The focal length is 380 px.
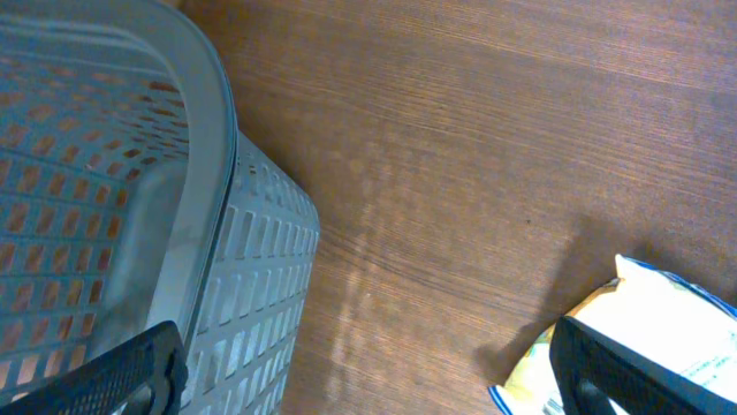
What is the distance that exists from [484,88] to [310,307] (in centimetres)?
30.6

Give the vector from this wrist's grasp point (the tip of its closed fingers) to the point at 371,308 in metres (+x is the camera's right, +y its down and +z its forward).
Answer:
(0.002, 0.073, 0.303)

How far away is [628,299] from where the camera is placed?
325 millimetres

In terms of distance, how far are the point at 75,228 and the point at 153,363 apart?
0.38 metres

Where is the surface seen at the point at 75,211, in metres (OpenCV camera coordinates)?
(-0.295, 0.003, 0.370)

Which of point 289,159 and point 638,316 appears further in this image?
point 289,159

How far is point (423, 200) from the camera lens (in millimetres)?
403

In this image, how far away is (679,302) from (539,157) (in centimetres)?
17.4

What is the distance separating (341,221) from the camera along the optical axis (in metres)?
0.42

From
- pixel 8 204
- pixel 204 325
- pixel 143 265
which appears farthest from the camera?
pixel 143 265

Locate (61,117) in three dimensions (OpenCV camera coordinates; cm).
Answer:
(-25.2, -7.4, 30.1)

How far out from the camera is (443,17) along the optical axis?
42.7 cm

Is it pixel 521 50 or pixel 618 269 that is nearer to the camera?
pixel 618 269

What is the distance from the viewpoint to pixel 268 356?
1.026 feet

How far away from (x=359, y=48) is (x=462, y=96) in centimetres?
13.4

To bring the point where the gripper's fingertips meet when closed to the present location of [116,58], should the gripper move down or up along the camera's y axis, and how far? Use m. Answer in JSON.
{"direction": "up", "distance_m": 0.116}

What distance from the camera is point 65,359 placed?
1.255 feet

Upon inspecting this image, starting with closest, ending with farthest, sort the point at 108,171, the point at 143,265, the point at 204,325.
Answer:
the point at 204,325 < the point at 108,171 < the point at 143,265

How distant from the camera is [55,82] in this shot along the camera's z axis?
25.1cm

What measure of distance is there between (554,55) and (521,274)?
0.773ft

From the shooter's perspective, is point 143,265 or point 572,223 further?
point 143,265

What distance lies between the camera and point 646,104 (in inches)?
14.71

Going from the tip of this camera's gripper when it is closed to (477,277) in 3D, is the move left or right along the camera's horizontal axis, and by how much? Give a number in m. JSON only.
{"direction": "right", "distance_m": 0.110}

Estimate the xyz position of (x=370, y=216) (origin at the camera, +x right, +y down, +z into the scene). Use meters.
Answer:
(0.000, 0.008, 0.412)

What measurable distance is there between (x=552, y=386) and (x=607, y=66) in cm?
32.4

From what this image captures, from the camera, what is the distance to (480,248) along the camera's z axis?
1.265 feet

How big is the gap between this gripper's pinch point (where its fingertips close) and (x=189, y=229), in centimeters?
9.5
